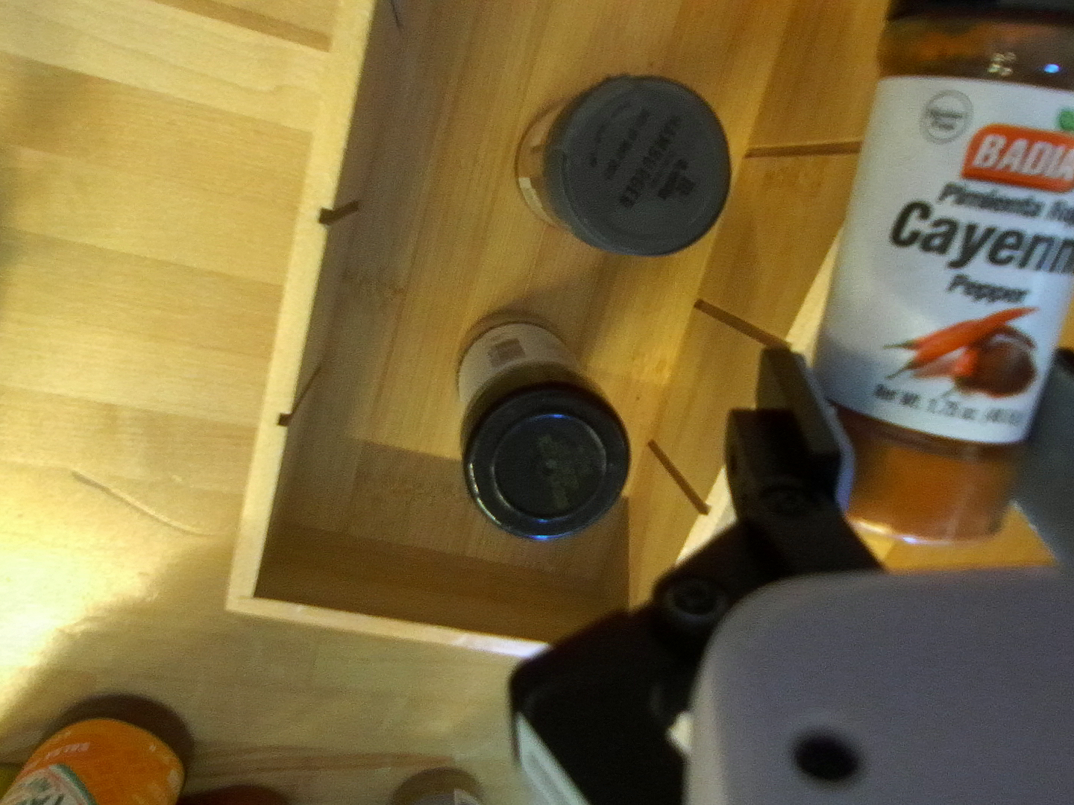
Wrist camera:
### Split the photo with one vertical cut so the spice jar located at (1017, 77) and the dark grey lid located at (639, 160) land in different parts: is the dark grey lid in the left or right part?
left

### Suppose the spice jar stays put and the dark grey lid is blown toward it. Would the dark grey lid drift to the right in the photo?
yes

